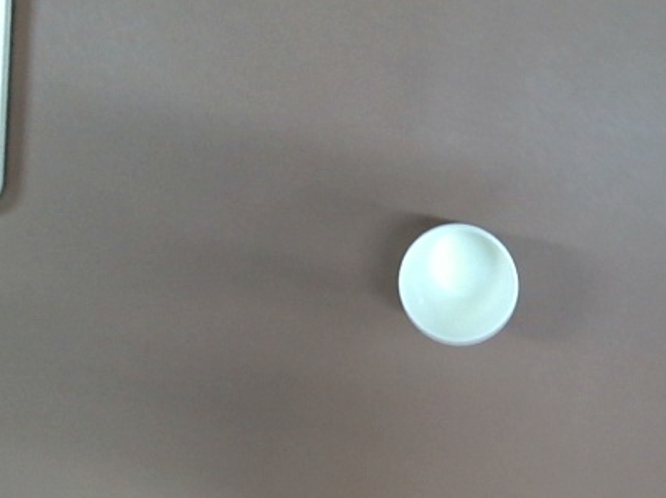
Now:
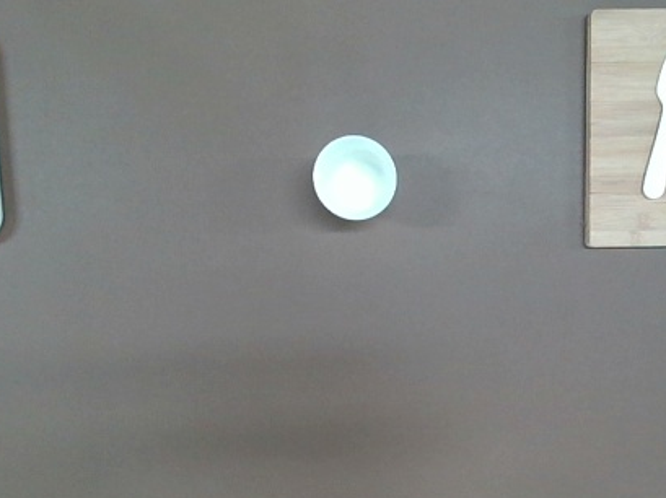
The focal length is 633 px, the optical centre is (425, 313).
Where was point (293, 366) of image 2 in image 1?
[318, 459]
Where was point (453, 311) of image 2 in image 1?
[536, 452]
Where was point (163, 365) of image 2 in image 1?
[163, 411]
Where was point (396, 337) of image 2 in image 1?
[455, 462]
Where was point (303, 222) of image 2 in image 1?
[374, 298]
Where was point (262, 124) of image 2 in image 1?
[353, 149]
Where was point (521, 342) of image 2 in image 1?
out of view
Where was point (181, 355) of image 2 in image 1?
[186, 407]
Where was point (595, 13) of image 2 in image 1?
out of view
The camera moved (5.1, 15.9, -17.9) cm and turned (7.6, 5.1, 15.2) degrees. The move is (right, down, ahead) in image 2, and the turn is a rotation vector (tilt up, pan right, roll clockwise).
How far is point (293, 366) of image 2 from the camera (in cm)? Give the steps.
In image 1: (318, 459)
Lens distortion: small
With the camera's turn undone = (318, 459) rotated by (-7.6, -5.1, -15.2) degrees = (310, 586)
Shift in y = 586 - 366 = 220 px
Pixels from centre = 586 - 313 = 273 px
Depth = (focal length * move down - pixels from centre * move ahead) / shift = (633 * 15.9 - 273 * (-17.9)) / 220 = (10064.7 - (-4886.7)) / 220 = 14951.4 / 220 = 68.0 cm
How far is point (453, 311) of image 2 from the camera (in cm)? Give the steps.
In image 1: (536, 452)
Lens distortion: small
With the camera's turn undone = (536, 452) rotated by (-7.6, -5.1, -15.2) degrees = (526, 512)
Shift in y = 512 - 311 = 201 px
Pixels from centre = 512 - 313 = 199 px
Depth = (focal length * move down - pixels from centre * move ahead) / shift = (633 * 15.9 - 199 * (-17.9)) / 201 = (10064.7 - (-3562.1)) / 201 = 13626.8 / 201 = 67.8 cm
